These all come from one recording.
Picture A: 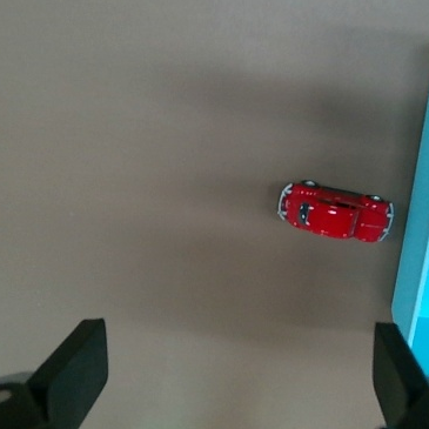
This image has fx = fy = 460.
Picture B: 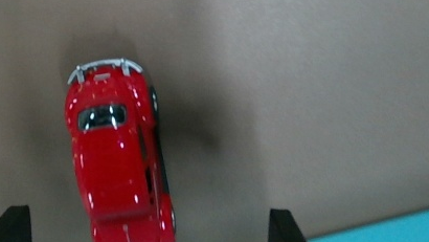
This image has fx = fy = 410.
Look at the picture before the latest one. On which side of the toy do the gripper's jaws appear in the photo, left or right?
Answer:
left
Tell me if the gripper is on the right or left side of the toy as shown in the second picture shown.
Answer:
right
